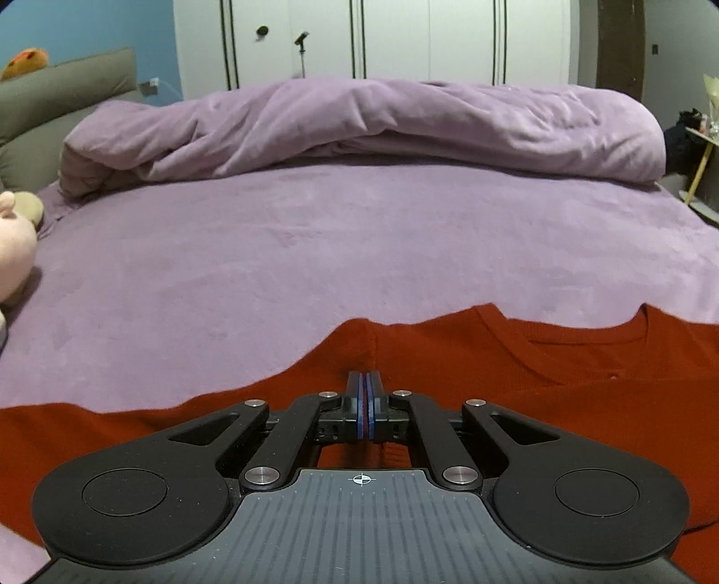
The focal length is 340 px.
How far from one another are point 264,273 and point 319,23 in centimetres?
191.9

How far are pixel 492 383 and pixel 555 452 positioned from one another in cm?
16.0

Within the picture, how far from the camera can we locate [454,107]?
1.823 feet

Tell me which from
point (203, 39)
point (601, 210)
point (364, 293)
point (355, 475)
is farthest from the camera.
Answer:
point (203, 39)

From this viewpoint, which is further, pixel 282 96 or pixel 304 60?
pixel 304 60

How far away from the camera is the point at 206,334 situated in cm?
28.3

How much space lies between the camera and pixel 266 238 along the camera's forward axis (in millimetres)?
417

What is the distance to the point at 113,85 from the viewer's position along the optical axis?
995mm

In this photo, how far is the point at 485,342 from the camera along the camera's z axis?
245mm

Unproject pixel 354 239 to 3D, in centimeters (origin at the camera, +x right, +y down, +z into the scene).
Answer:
(-0.7, -7.1, 39.8)

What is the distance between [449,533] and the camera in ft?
0.149

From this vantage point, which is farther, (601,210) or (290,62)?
(290,62)

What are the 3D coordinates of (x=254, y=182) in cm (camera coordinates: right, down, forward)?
(-20.3, -22.6, 60.4)

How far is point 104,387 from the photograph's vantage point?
23.2 centimetres

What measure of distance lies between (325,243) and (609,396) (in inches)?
13.07

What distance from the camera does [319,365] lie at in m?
0.238

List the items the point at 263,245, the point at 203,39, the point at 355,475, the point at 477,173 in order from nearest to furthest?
the point at 355,475
the point at 263,245
the point at 477,173
the point at 203,39

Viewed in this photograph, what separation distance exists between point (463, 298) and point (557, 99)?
2.321 ft

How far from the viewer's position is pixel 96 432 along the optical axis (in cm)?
18.1

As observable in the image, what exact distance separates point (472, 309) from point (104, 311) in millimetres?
397

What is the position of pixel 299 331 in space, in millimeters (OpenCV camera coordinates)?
(-51, 27, 282)

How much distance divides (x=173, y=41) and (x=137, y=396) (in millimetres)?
2450

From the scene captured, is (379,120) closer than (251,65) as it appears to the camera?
Yes
